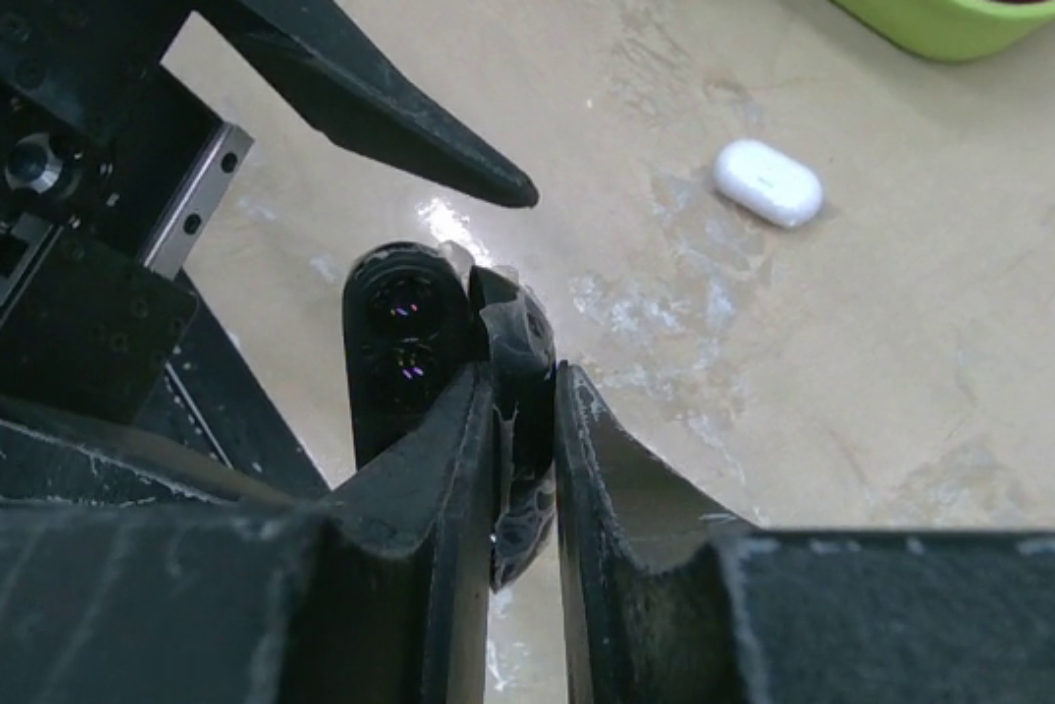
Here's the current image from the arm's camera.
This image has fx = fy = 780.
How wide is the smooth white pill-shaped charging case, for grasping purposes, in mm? 37
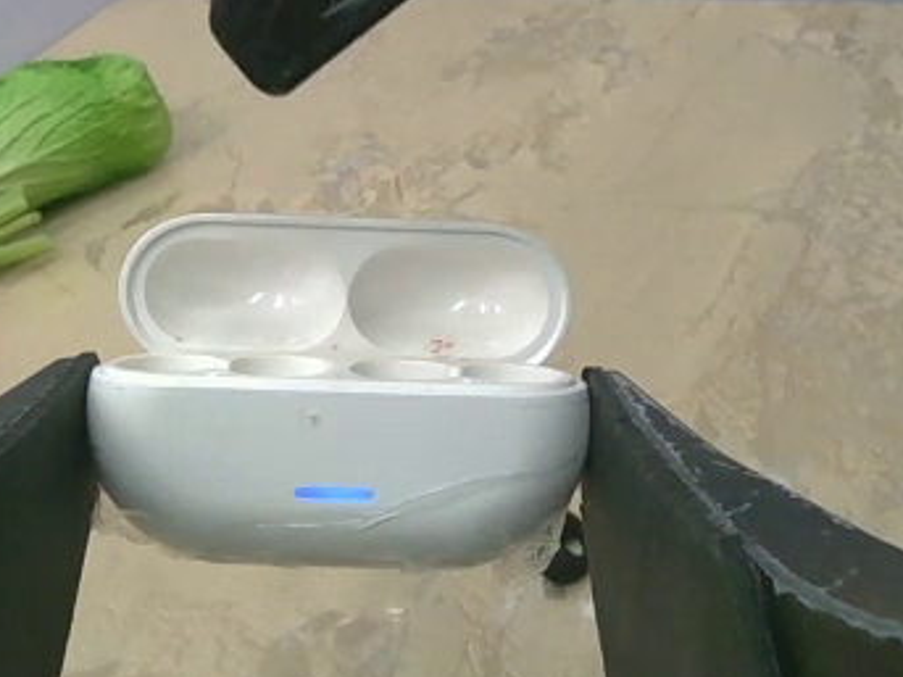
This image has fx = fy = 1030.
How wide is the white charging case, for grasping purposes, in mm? 64
